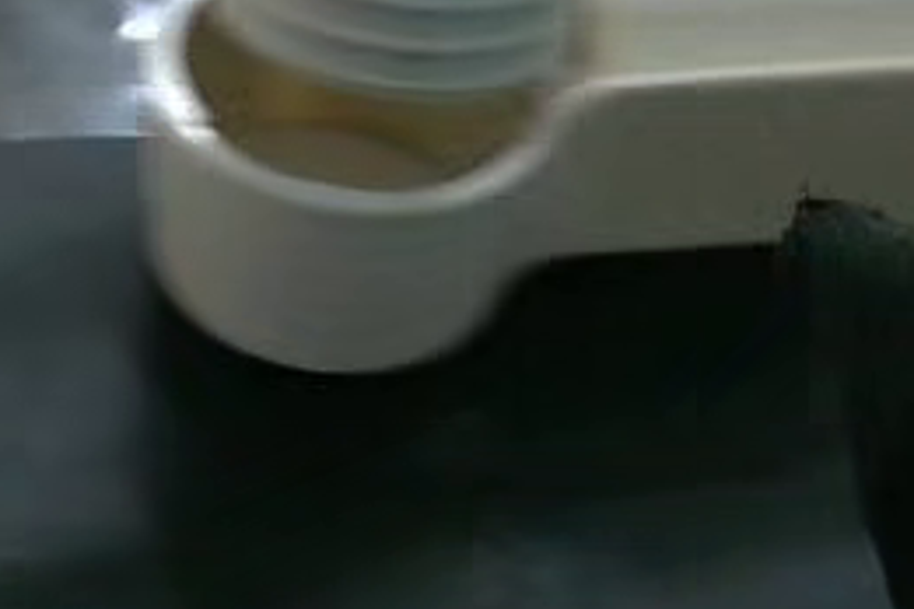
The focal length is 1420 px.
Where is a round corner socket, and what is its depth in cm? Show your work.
Pixel: (330, 229)
Endpoints: (149, 136), (517, 271)
Apparent size = sqrt((517 - 149)^2 + (271 - 136)^2) = 392 px
Actual size ≈ 4.6 cm
Distance from the camera = focal length * actual size / apparent size = 1420 * 4.6 / 392 = 16.7 cm
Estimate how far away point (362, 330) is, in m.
0.16
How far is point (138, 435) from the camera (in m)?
0.16
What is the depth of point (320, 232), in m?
0.15
